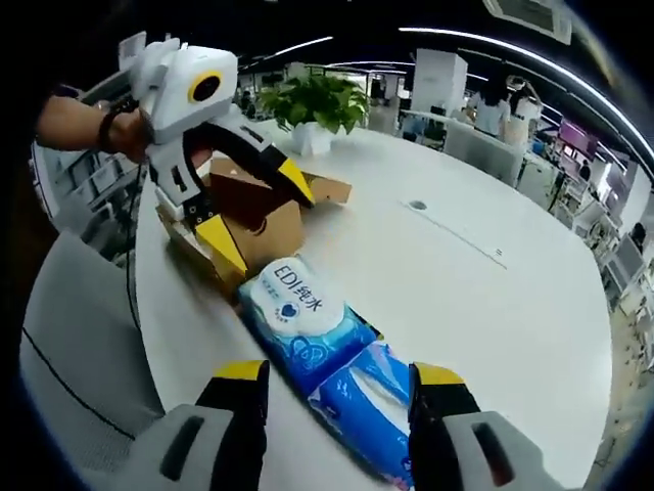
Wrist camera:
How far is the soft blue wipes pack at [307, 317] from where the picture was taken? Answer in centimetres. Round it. 19 cm
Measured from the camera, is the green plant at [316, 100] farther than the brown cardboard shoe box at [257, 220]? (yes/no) yes
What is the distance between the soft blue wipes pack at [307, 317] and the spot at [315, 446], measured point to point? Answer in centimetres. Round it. 14 cm
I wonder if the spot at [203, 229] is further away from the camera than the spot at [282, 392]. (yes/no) no
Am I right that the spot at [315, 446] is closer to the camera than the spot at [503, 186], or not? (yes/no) yes
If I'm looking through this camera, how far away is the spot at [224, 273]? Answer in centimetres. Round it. 24 cm
